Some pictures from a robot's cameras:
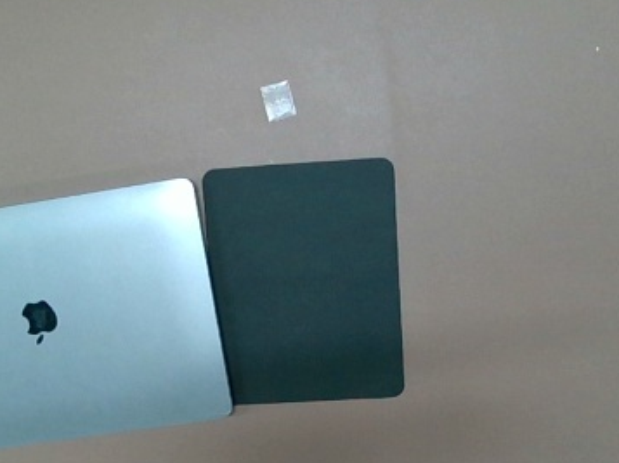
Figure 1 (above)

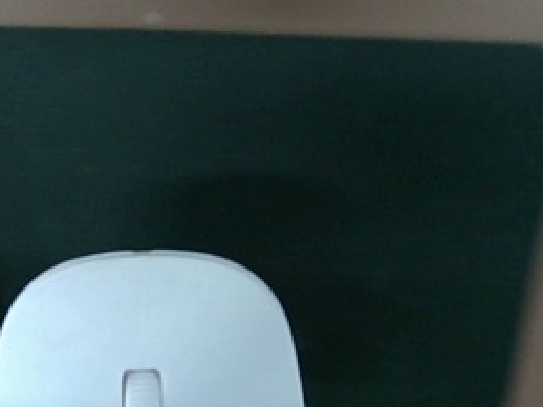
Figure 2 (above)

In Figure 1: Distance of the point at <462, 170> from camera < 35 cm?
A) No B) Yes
A
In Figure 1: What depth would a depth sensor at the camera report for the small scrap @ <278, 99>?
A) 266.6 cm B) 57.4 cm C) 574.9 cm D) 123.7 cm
B
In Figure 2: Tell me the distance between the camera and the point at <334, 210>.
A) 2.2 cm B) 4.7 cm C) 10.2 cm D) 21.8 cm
D
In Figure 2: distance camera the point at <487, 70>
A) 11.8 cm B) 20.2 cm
B
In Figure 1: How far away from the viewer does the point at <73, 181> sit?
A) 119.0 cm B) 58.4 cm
B
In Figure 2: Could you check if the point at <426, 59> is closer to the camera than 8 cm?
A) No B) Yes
A
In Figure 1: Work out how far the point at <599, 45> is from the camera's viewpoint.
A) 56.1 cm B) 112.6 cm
A
